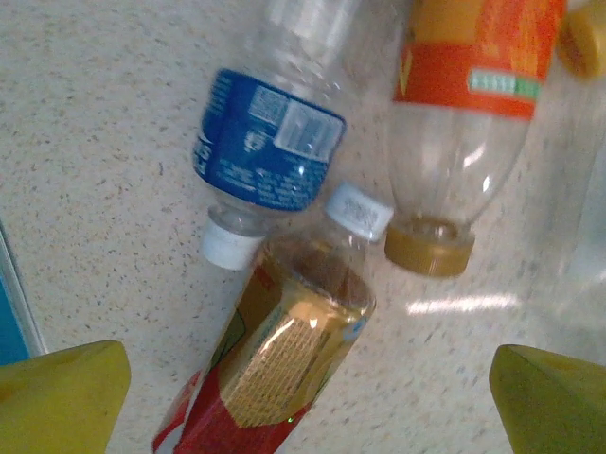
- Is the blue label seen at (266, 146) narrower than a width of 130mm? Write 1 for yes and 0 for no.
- 1
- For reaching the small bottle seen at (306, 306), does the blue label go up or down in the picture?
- down
